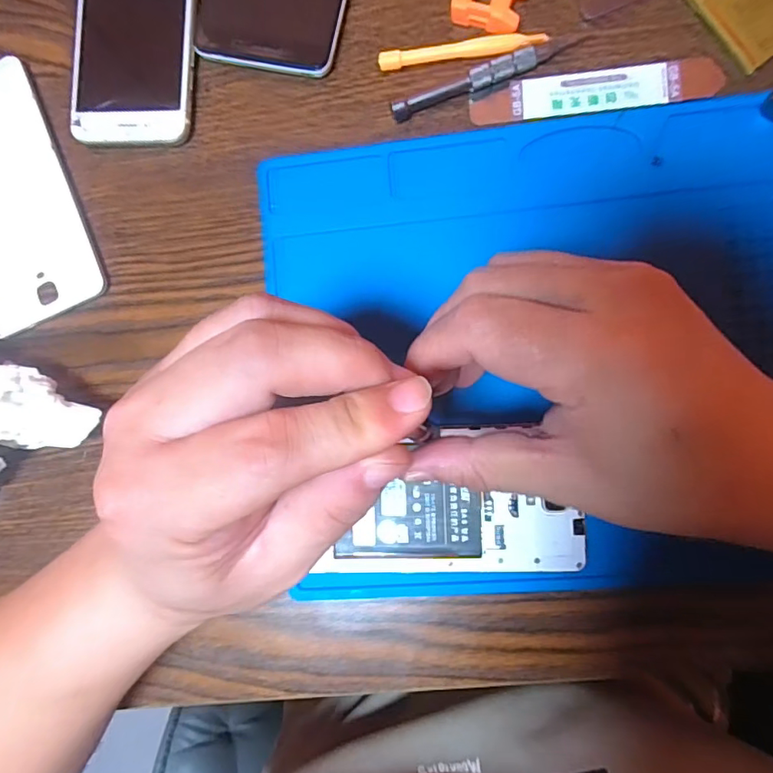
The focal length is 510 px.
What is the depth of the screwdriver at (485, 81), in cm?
25.6
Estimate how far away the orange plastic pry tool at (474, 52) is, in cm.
25.9
